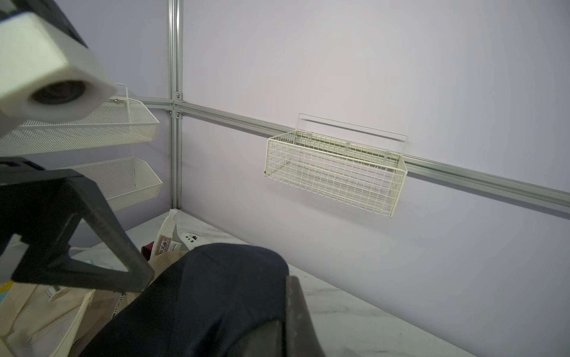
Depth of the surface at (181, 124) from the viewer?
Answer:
0.758 m
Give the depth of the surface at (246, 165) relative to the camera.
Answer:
0.668 m
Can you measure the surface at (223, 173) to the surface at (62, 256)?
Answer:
0.587 m
